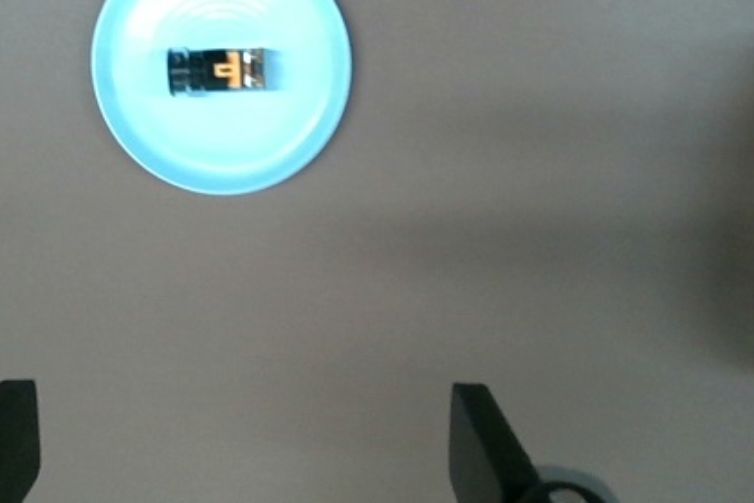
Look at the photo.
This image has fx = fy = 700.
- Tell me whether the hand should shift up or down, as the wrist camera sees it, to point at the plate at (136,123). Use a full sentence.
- To aim directly at the plate, the end effector must shift, in its own camera frame, up.
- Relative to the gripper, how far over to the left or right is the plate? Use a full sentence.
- The sideways correction needed to align the end effector with the plate is 10.4 centimeters left.
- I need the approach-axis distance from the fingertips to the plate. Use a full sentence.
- The fingertips would draw level with the plate after a forward move of 36.1 centimeters.
